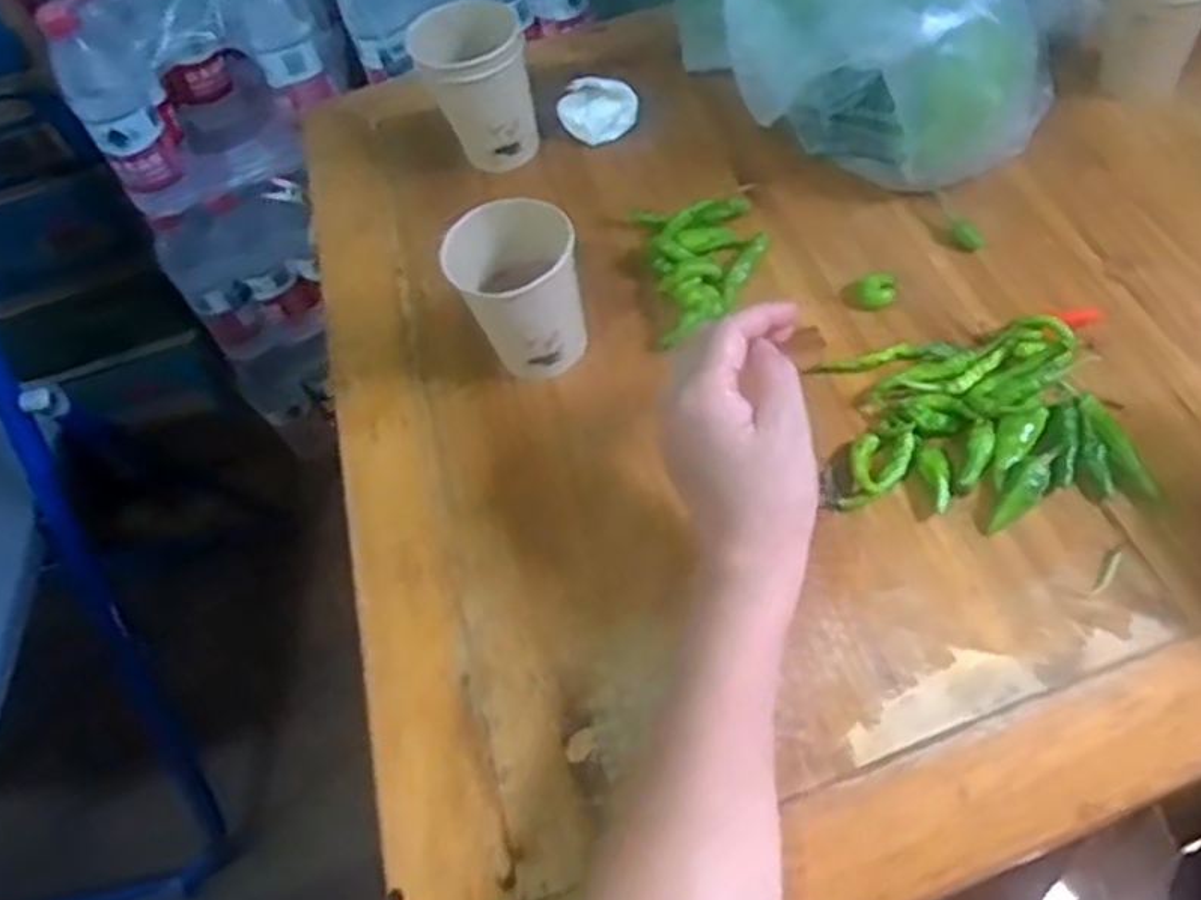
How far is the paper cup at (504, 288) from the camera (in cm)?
56.8
